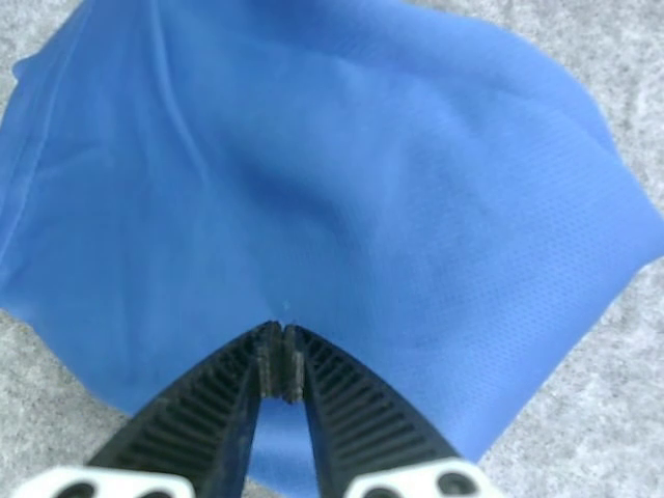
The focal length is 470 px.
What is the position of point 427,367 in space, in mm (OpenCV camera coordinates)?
(29, 35, 131)

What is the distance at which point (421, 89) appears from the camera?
0.138 metres

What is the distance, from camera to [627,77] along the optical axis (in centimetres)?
15.7

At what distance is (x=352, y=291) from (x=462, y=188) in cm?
4.3

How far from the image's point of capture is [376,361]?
0.135 meters

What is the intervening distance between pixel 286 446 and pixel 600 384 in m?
0.102

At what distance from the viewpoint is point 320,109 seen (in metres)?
0.142

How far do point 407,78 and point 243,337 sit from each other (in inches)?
3.44

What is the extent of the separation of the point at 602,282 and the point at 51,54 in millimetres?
188

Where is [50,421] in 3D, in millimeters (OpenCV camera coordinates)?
(-94, 61, 162)

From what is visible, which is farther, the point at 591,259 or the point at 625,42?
the point at 625,42

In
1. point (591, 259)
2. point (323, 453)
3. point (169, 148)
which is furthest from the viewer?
point (169, 148)

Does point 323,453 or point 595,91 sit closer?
point 323,453

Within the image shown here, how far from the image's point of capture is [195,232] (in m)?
0.149

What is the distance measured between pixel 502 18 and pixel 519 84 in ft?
0.130

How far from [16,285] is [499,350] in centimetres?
15.3

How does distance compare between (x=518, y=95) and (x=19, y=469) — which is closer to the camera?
(x=518, y=95)

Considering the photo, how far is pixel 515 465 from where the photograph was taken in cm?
15.3

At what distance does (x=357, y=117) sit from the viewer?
5.50 inches

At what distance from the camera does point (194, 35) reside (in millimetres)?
150

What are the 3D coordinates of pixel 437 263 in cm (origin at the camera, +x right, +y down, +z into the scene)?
(3.2, 0.6, 13.3)

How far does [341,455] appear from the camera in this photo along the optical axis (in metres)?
0.083

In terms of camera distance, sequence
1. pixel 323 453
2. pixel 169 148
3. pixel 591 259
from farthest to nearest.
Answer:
pixel 169 148 → pixel 591 259 → pixel 323 453
